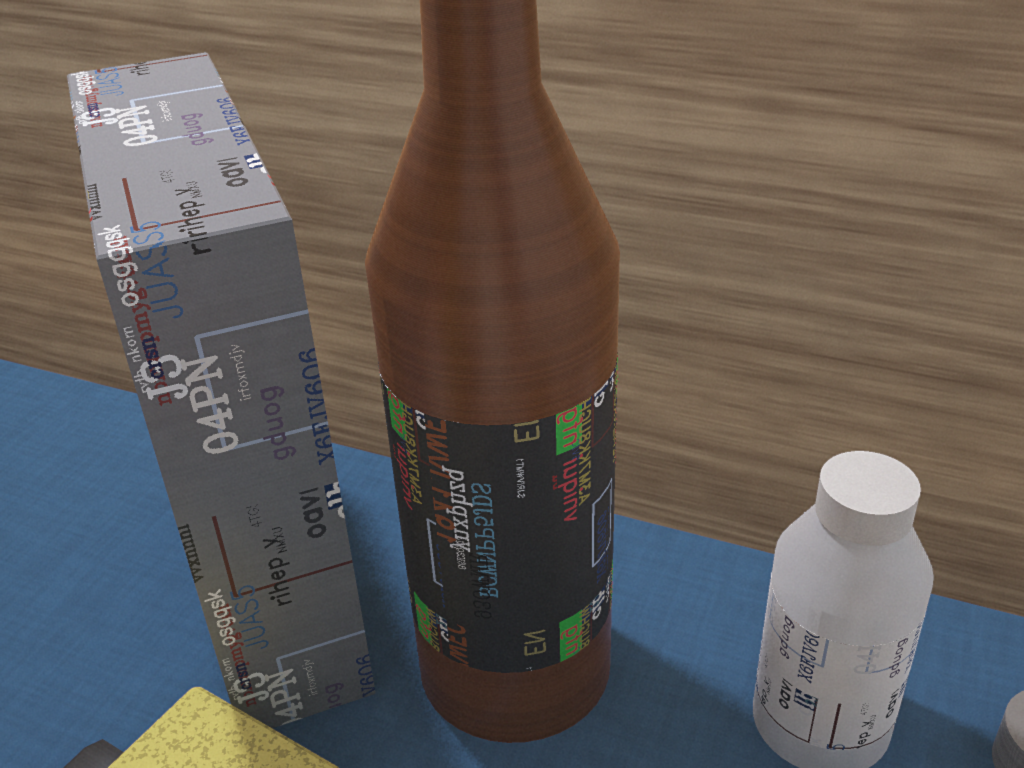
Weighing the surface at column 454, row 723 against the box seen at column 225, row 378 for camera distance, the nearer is the box seen at column 225, row 378.
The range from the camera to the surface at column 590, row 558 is 36.0 cm.
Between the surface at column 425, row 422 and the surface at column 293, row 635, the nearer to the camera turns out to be the surface at column 425, row 422.
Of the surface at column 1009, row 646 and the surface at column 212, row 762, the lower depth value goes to the surface at column 212, row 762.
